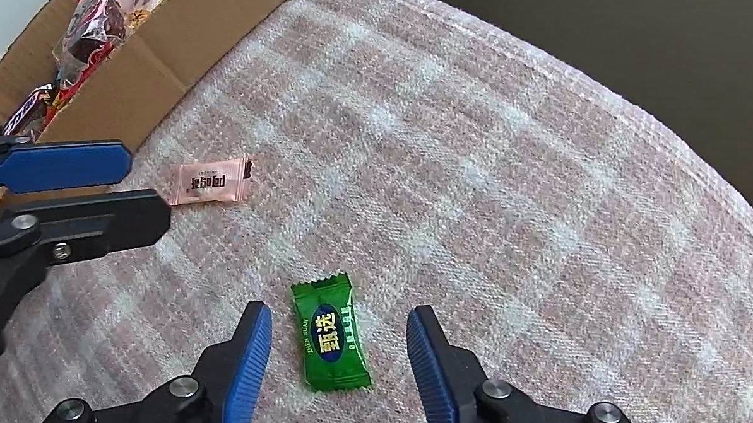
### I need the pink wrapped candy at (214, 181) at the pink-and-white checked cloth at (522, 171). Do I move it left or right in the picture?
(a) left
(b) right
(b) right

### If the pink-and-white checked cloth at (522, 171) is your reference, is the green wrapped candy at (331, 341) up or down in this image?
(a) down
(b) up
(a) down

### Would a person carrying the green wrapped candy at (331, 341) over to the pink wrapped candy at (214, 181) have to move it toward the right or the left side of the photo?
(a) left
(b) right
(a) left

### With the cardboard box at (182, 38) as the reference, is the green wrapped candy at (331, 341) to its left or right in the image?
(a) left
(b) right
(b) right

### I'm curious, is the green wrapped candy at (331, 341) wider than 4.9 centimetres?
(a) Yes
(b) No
(b) No

### On screen, must the green wrapped candy at (331, 341) move down or up to reach the pink wrapped candy at (214, 181)?
(a) up
(b) down
(a) up

### If the cardboard box at (182, 38) is your reference, is the pink-and-white checked cloth at (522, 171) up or down in this image?
(a) down
(b) up
(a) down

